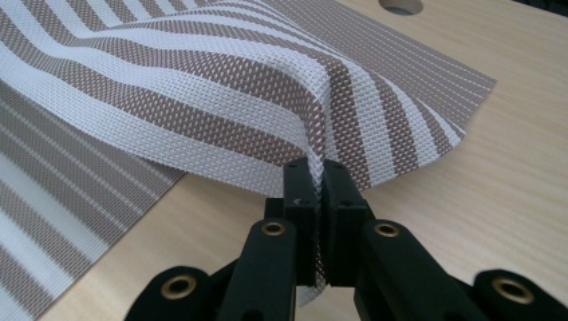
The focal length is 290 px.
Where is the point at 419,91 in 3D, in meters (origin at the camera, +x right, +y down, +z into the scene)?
(0.117, -0.059, 0.249)

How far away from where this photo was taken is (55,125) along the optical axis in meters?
0.217

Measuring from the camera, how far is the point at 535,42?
0.966 ft

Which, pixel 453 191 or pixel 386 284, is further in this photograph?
pixel 453 191

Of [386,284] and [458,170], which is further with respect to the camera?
[458,170]

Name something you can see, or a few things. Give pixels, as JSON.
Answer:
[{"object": "fabric", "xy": [201, 74]}]

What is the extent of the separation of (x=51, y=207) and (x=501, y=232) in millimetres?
283

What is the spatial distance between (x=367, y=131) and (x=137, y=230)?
0.146 metres

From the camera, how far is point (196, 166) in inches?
5.65

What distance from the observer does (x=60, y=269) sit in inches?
6.39

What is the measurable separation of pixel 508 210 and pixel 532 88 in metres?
0.138

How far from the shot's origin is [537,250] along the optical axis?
0.574 feet

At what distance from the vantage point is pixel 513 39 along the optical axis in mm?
296

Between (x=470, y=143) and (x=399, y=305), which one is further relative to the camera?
(x=470, y=143)

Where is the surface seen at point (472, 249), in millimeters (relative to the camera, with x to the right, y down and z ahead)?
(114, 54, 174)

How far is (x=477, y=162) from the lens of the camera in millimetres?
210

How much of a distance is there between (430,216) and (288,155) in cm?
11.0

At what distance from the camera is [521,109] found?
241 millimetres
